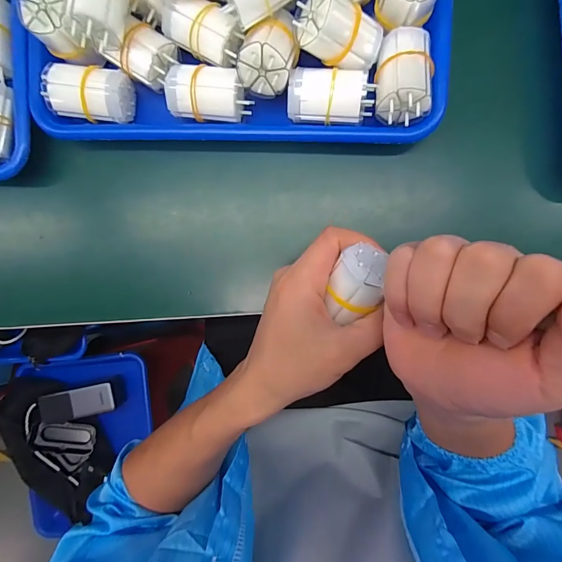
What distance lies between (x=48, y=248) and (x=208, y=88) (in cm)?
20.7

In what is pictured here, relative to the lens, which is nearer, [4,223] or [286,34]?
[286,34]

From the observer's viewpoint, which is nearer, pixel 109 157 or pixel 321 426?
pixel 109 157

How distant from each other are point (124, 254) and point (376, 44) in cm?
27.0

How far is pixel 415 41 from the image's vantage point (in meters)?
0.265

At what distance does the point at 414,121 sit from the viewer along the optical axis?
27.9 centimetres

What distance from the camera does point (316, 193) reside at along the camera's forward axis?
1.047 feet

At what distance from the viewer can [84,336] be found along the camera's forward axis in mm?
607

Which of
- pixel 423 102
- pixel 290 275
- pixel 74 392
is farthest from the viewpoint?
pixel 74 392

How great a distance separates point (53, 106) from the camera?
0.295 meters

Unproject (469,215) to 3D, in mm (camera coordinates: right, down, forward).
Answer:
(161, -56, 316)

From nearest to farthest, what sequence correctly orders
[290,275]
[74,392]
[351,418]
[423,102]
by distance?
[290,275] → [423,102] → [351,418] → [74,392]

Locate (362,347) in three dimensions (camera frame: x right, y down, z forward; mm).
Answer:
(52, 42, 235)

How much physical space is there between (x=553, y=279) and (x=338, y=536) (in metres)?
0.271

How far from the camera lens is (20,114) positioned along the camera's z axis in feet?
1.004

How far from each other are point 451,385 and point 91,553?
315 mm

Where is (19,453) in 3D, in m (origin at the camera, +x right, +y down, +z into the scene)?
(-0.477, 0.315, 0.677)

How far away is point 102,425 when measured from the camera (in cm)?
68.0

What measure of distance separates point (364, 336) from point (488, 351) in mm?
72

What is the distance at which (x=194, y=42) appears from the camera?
28.3 cm

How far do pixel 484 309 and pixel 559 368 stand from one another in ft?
0.126

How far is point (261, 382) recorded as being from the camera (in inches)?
9.90
